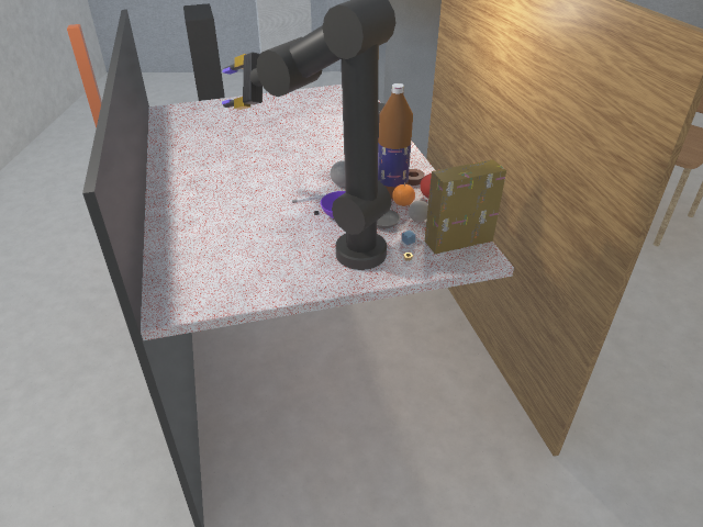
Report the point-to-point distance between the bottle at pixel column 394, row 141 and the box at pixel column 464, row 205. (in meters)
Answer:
0.28 m
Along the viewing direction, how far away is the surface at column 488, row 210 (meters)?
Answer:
1.37 m
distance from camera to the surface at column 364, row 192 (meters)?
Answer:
1.25 m
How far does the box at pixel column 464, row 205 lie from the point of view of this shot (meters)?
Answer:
1.34 m
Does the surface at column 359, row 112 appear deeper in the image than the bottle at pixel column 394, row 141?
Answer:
nope
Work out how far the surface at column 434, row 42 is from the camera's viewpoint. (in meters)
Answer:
2.71 m
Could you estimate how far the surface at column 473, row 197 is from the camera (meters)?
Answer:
1.33 m
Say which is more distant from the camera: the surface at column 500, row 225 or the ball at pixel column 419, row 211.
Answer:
the surface at column 500, row 225
